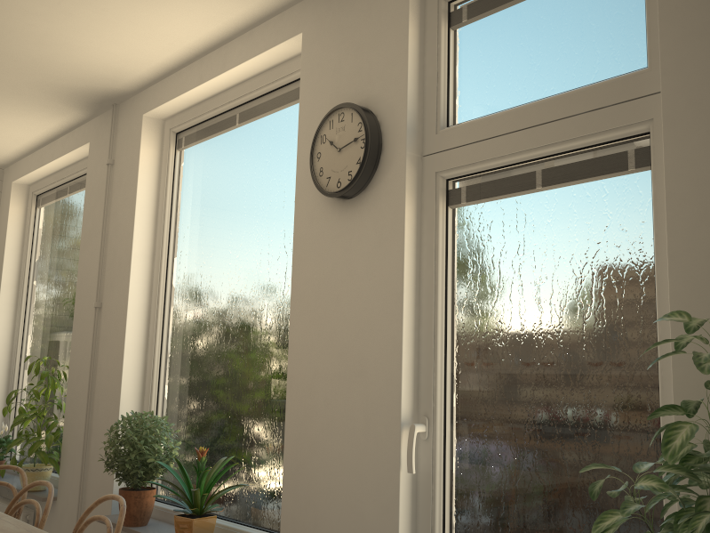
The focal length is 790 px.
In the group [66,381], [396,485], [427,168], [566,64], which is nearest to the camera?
[566,64]

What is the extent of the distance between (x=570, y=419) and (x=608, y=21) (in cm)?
120

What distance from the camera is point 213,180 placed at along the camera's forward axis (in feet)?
13.8

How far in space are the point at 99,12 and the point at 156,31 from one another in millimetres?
279

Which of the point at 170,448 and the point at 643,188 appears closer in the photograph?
the point at 643,188

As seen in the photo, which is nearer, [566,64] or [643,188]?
[643,188]

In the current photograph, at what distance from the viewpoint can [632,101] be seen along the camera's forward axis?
221 centimetres

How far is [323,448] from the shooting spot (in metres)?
2.97

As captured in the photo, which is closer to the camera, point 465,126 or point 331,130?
point 465,126

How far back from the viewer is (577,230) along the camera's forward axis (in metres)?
2.35

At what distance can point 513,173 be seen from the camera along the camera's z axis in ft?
8.43

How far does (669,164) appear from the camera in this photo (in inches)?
79.4

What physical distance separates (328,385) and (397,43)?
51.6 inches

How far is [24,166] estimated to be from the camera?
20.2 feet

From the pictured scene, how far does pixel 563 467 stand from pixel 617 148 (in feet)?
3.11

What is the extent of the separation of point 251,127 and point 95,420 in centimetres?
193

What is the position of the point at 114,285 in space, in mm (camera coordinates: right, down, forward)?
(-1388, 106, 4611)

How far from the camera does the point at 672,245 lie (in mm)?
1988

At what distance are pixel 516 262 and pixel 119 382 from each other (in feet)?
8.82

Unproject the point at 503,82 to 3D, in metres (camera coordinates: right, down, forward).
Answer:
(0.50, -0.63, 2.65)

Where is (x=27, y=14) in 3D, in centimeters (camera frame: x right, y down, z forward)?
(-152, -117, 369)

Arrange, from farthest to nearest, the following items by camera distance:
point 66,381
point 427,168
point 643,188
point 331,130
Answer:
point 66,381 → point 331,130 → point 427,168 → point 643,188

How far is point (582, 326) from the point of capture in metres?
2.30
